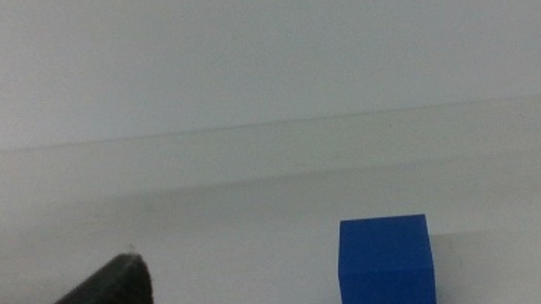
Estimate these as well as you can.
> Need to know the nearer one: the blue cube at pixel 388,281 or pixel 315,179. Tell me briefly.
The blue cube at pixel 388,281, I think.
> Depth comparison between pixel 271,15 and pixel 479,263: which is farther? Answer in a sentence.
Pixel 271,15 is farther.
> Give me the range from the camera to pixel 462,303. Answer in a sentence.
That's 38.9 centimeters.
> Let me know the depth of pixel 97,157. Tell me briefly.
Somewhere near 65.8 centimeters.
> how far away is pixel 97,157 from the blue cube at pixel 388,281
Answer in a sentence.
It's about 39.5 centimeters.
> What's the z-distance of pixel 209,273 from the camera? Tell me briefly.
Roughly 45.4 centimeters from the viewpoint.
